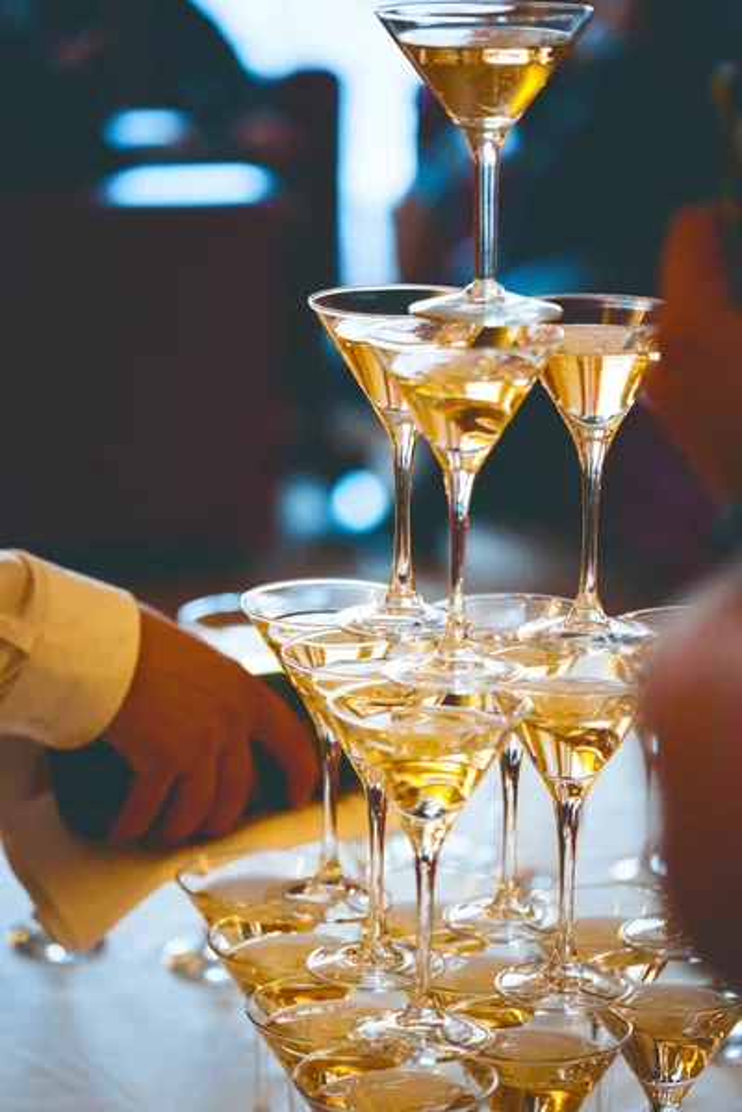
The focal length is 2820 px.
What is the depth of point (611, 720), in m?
1.411
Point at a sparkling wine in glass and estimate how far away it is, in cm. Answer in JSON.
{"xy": [462, 440], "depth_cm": 139.8}
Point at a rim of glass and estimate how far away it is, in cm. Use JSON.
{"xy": [434, 710], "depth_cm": 133.3}
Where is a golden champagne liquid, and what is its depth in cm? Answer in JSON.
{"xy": [485, 69], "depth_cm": 143.7}
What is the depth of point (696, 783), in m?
1.262
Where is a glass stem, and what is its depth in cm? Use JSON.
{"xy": [457, 555], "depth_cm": 142.5}
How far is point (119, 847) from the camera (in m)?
1.655
